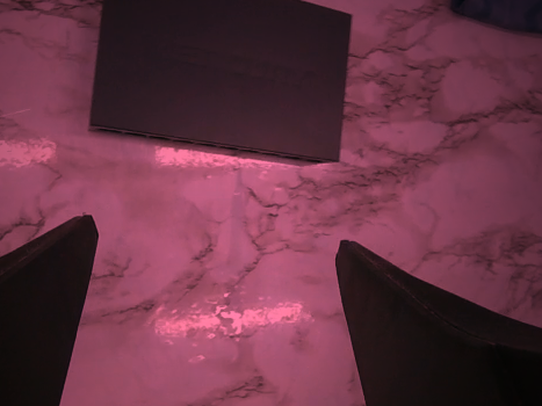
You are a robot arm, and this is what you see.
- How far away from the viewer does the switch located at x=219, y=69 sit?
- 26.7 centimetres
